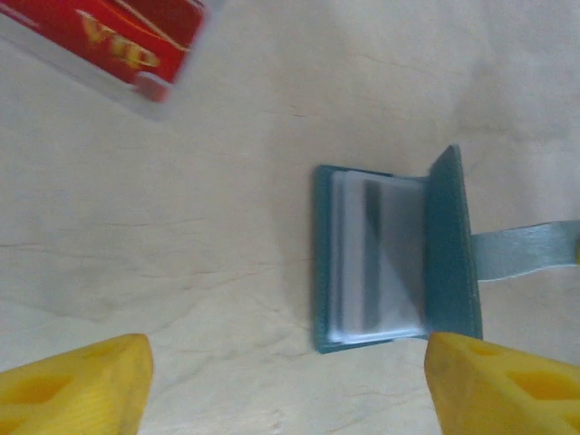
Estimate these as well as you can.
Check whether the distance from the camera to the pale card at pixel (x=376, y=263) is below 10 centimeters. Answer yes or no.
no
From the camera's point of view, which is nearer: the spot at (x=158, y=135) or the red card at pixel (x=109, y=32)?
the red card at pixel (x=109, y=32)
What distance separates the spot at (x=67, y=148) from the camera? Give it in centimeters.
14.8 centimeters
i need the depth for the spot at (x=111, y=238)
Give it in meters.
0.154 meters
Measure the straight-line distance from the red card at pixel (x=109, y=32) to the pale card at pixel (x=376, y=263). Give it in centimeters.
16.9 centimeters
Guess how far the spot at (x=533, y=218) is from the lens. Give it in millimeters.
297 millimeters
